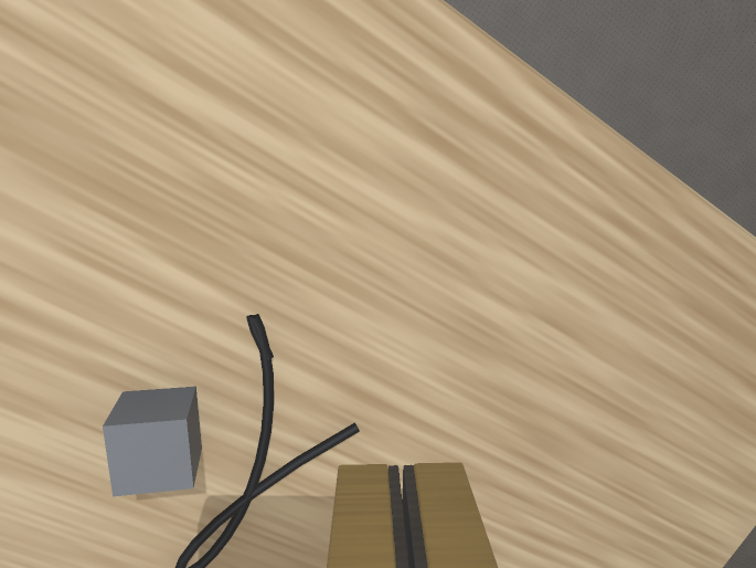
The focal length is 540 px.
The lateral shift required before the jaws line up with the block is 7.3 cm left.
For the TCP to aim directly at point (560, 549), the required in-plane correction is 8.7 cm right and 14.0 cm down.
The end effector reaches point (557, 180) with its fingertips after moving 6.9 cm right, 2.4 cm up and 12.9 cm forward.
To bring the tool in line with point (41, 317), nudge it left.
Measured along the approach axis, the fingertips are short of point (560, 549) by 9.7 cm.
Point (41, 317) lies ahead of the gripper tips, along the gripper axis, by 9.2 cm.
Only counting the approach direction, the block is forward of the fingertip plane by 6.5 cm.
